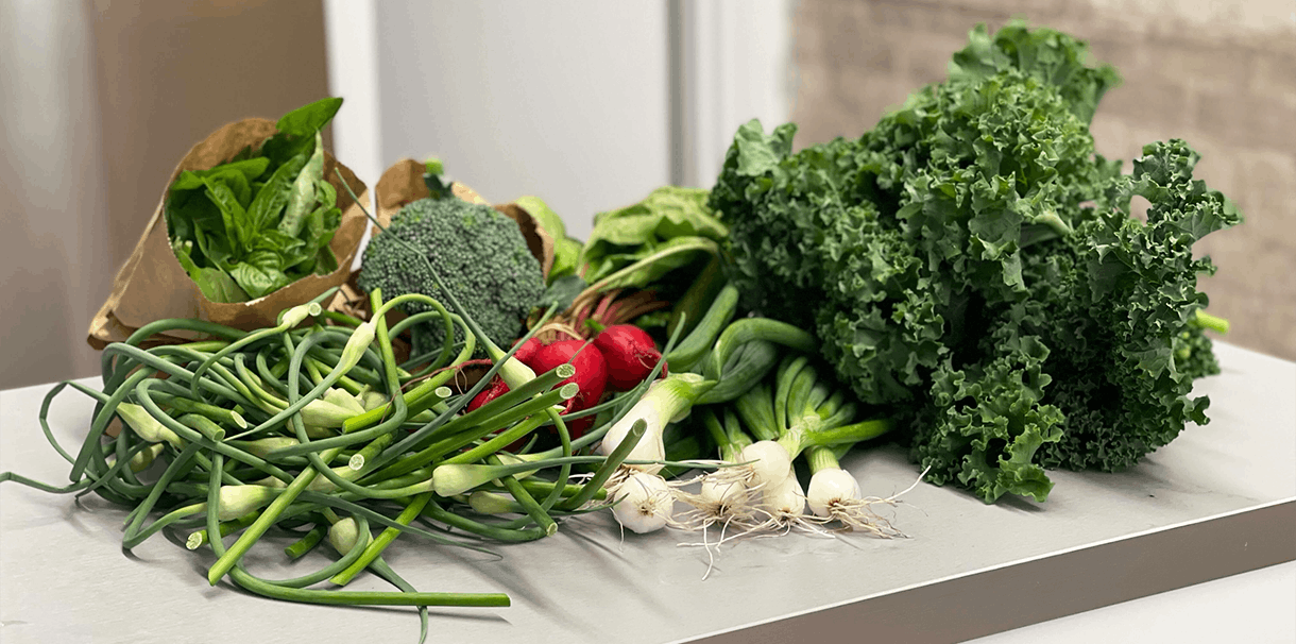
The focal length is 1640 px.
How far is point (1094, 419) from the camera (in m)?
0.788
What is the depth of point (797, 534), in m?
0.737
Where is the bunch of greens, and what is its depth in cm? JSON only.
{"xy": [990, 269], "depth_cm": 77.5}
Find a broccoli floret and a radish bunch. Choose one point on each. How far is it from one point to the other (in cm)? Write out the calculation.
Broccoli floret: pixel (459, 266), depth ≈ 85.8 cm
Radish bunch: pixel (590, 363), depth ≈ 78.6 cm
Offset across the image ≈ 8.6 cm
Depth offset = 85.8 − 78.6 = 7.2 cm
Total distance = √(offset across the image² + depth offset²) = √(8.6² + 7.2²) = 11.2 cm
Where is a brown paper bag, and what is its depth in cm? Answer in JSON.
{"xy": [175, 287], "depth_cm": 80.6}
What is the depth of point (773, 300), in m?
0.896
